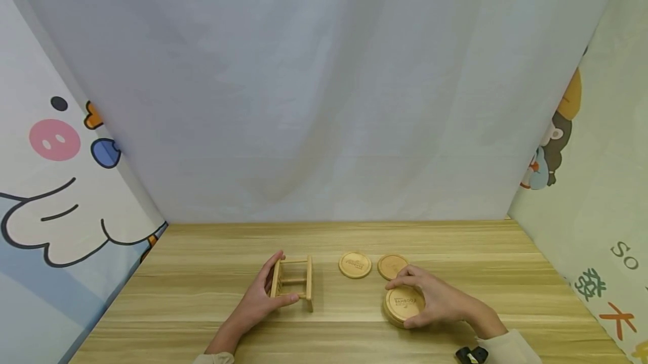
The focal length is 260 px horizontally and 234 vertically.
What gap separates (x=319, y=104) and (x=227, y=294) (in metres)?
0.518

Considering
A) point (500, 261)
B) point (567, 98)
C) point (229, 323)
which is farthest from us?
point (500, 261)

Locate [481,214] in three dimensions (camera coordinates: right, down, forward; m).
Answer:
(0.434, 0.098, 0.732)

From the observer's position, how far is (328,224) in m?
0.745

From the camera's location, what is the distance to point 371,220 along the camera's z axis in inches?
29.70

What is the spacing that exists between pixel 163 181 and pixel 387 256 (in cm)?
63.1

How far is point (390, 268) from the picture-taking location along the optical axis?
60.4cm

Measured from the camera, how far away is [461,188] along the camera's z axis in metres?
0.695

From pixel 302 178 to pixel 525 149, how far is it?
21.83 inches

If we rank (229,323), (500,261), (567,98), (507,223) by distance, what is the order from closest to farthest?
(229,323) → (567,98) → (500,261) → (507,223)

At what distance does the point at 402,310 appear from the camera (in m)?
0.493

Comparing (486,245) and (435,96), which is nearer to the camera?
(435,96)

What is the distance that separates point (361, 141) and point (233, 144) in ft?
1.033

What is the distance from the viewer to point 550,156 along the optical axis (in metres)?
0.591

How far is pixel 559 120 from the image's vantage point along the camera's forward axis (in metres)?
0.560

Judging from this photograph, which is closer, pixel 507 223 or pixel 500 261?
pixel 500 261

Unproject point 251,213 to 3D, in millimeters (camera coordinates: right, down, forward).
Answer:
(-225, 99, 757)

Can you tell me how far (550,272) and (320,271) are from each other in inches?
20.58

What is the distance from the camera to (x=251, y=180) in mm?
695

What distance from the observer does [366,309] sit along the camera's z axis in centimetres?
53.8

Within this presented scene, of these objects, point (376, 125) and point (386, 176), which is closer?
point (376, 125)

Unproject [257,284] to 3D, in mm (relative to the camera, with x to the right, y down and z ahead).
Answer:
(-143, 227, 520)

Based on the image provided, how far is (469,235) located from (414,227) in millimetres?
137
